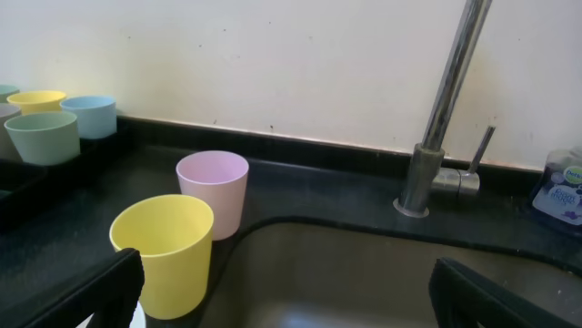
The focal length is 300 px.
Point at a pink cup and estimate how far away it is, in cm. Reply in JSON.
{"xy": [212, 186], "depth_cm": 29.2}
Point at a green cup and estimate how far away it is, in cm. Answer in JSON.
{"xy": [41, 135], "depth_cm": 36.3}
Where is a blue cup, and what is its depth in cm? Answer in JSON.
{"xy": [89, 115], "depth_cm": 44.6}
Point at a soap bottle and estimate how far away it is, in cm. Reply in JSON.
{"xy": [559, 190], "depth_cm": 39.5}
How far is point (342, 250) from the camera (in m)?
0.346
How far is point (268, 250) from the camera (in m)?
0.334
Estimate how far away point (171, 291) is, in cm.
22.8
